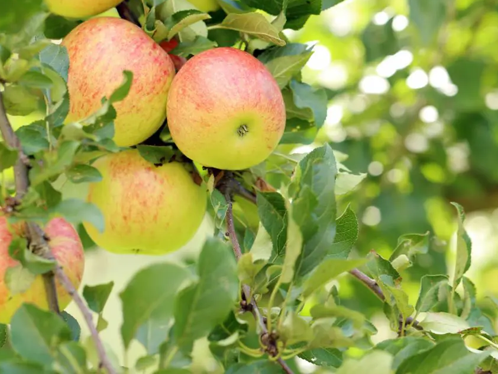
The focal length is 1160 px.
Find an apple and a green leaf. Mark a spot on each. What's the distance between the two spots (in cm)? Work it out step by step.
Apple: at (107, 75), depth ≈ 72.1 cm
Green leaf: at (206, 296), depth ≈ 57.8 cm
Offset across the image ≈ 13.2 cm
Depth offset = 72.1 − 57.8 = 14.3 cm
Distance = √(offset across the image² + depth offset²) = √(13.2² + 14.3²) = 19.5 cm
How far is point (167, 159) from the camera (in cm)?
77.8
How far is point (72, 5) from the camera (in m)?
0.754
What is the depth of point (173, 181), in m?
0.775
